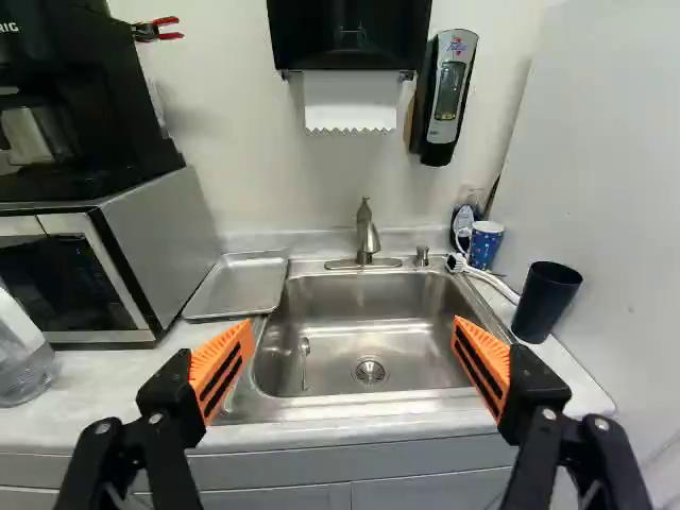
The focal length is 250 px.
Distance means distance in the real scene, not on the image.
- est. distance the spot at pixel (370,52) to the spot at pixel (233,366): 22.5 in
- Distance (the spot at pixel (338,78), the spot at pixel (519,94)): 21.1 in
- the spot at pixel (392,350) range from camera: 32.0 in
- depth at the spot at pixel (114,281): 18.1 in
